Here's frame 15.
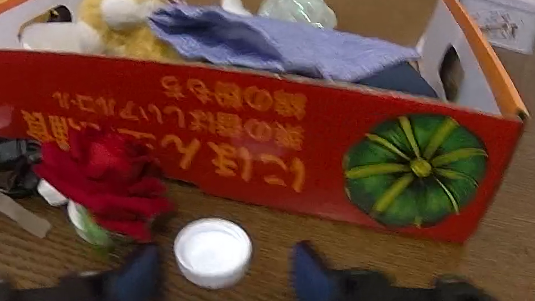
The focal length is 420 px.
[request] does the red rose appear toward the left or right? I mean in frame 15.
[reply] left
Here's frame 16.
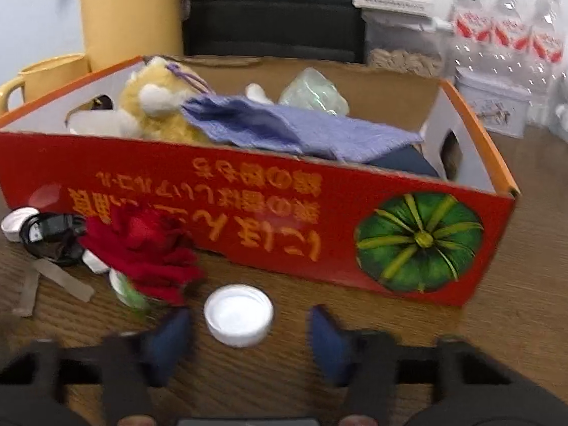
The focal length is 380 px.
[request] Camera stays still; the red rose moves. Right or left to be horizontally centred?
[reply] right
